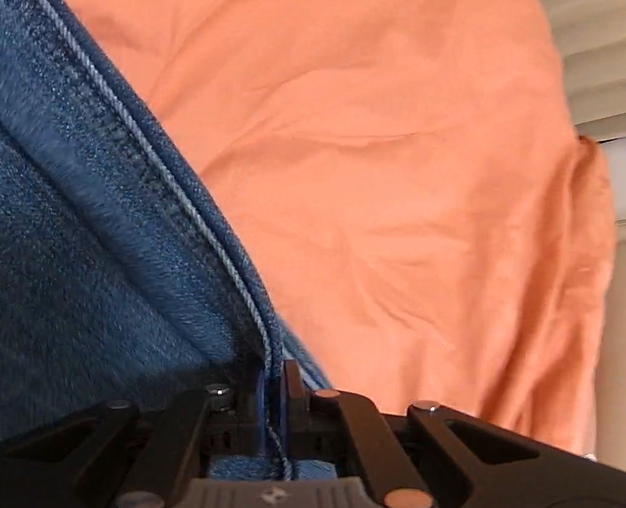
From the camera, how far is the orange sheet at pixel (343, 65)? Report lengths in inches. about 9.8 in
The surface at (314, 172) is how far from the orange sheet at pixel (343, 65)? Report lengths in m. about 0.077 m
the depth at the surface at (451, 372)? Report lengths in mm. about 294 mm
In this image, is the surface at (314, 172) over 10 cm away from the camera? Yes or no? yes
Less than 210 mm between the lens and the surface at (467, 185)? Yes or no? no
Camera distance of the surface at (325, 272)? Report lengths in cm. about 22.1 cm
